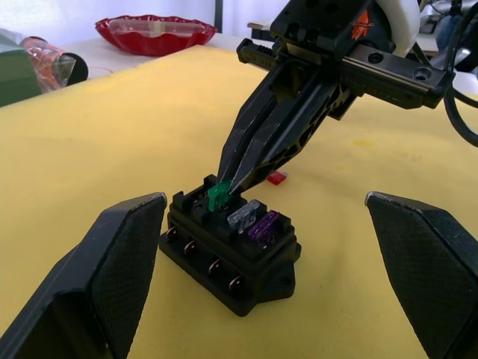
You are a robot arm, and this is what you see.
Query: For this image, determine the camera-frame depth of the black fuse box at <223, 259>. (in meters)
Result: About 0.145 m from the camera.
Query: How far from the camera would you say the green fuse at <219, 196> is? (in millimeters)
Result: Depth: 149 mm.
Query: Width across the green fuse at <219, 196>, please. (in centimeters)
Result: 1.1 cm, roughly.
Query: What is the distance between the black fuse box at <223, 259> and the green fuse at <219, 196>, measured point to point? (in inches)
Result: Close to 1.2 in.
